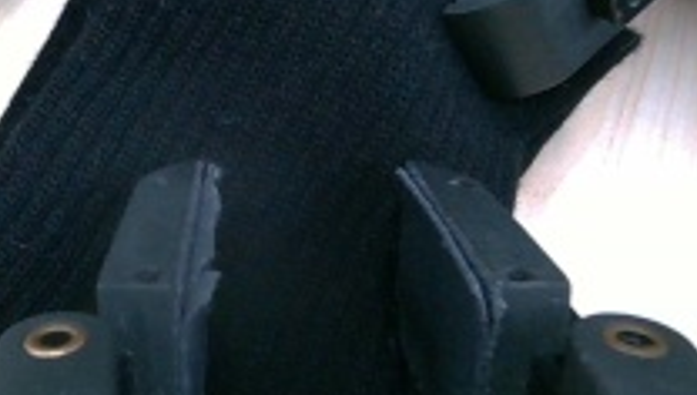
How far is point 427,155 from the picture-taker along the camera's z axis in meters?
0.104

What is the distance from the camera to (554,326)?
0.237 ft

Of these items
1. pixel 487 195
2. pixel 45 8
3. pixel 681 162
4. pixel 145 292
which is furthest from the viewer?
pixel 681 162

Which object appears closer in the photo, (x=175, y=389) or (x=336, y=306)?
(x=175, y=389)

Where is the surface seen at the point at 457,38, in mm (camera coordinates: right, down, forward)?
(15, -23, 106)

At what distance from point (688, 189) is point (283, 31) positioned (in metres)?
0.104

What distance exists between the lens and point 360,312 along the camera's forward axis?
9.3 cm

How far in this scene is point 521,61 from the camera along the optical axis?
0.113 m

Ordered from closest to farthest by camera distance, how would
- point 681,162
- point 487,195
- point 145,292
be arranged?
point 145,292 → point 487,195 → point 681,162

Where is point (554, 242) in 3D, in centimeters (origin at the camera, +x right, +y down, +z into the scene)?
(3.8, 0.8, 14.4)

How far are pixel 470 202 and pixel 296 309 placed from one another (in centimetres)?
2.5

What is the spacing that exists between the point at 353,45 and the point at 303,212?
0.025 meters

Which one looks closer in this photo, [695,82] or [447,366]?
[447,366]

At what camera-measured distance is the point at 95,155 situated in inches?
3.48

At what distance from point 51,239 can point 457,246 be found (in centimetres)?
4.7

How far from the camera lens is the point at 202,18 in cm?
9.6

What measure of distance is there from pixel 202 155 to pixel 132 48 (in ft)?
0.057

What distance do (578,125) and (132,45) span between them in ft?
0.333

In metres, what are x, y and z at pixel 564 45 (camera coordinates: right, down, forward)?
(0.033, -0.024, 0.118)

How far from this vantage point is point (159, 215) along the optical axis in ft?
0.260

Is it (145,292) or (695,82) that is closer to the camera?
(145,292)

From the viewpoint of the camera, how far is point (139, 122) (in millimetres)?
91

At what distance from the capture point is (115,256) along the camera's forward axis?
0.072 m
